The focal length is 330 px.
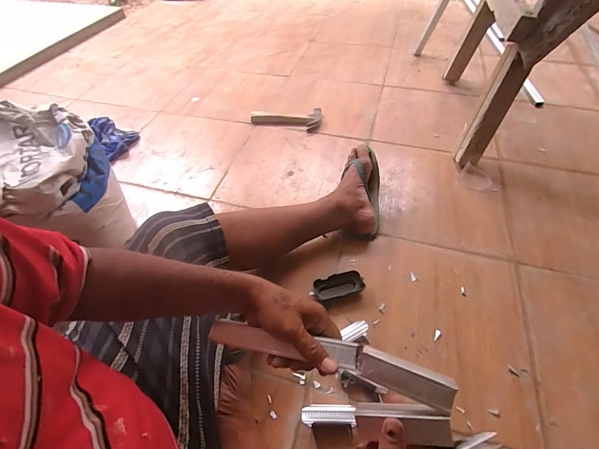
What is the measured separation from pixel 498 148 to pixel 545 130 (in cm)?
23.8

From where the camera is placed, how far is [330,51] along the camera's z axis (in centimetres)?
160.8

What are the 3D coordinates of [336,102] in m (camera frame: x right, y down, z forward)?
(0.135, -0.460, 1.258)

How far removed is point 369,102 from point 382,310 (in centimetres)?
84.0

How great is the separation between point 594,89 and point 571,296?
1.050 meters

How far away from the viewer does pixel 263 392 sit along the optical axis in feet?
1.978

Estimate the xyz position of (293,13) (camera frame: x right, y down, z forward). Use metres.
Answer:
(-0.044, -1.240, 1.949)

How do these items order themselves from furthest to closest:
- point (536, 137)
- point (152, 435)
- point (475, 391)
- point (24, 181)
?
point (536, 137), point (475, 391), point (24, 181), point (152, 435)

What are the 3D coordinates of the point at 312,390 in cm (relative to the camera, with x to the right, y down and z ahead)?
(2.2, 30.7, 60.8)

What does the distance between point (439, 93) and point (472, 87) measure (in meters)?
0.162

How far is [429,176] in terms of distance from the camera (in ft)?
3.210

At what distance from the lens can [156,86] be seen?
1.374 metres

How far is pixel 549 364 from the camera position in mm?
644

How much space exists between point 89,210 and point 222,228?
272 mm

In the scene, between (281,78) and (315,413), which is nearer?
(315,413)

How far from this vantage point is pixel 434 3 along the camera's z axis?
1885 millimetres

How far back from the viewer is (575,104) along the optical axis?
1.257 m

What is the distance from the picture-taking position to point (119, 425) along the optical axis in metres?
0.306

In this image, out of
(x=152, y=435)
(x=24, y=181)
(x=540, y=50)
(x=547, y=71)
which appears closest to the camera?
(x=152, y=435)

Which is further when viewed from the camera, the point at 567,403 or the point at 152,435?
the point at 567,403

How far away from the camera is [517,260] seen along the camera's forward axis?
795 millimetres

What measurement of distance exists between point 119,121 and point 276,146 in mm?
617

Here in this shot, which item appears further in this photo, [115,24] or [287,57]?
[115,24]
